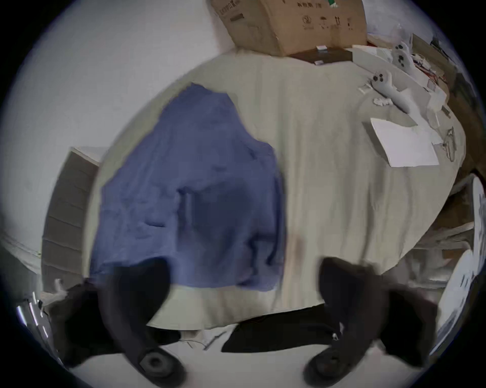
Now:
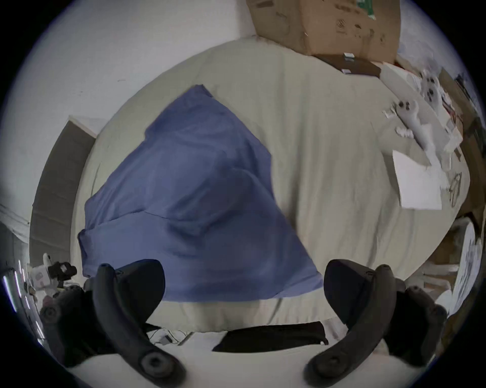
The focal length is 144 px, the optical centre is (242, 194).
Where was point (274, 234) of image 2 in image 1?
[265, 215]
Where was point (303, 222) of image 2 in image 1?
[292, 200]
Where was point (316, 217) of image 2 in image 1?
[304, 194]
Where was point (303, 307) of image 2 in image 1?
[306, 288]
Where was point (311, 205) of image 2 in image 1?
[297, 183]
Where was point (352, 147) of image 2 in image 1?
[332, 125]
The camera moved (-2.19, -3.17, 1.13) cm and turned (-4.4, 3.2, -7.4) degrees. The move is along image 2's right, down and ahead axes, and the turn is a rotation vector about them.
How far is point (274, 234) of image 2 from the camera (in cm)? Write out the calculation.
In image 1: (265, 215)
Lens distortion: small
With the camera's turn undone = (265, 215) rotated by (4.4, -3.2, 7.4) degrees = (255, 206)
Parallax in y = 206 - 234 = -28 px
Pixels from centre = 206 - 194 = 12 px
Depth = (focal length * move down - pixels from centre * move ahead) / parallax = (144 * (-3.17) - 12 * 1.13) / (-28) = (-456.48 - 13.56) / (-28) = -470.04 / (-28) = 16.8 cm
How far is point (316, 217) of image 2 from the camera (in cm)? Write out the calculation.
In image 1: (304, 194)
Lens distortion: too large to triangulate
Depth by eye ~ 15.5 cm
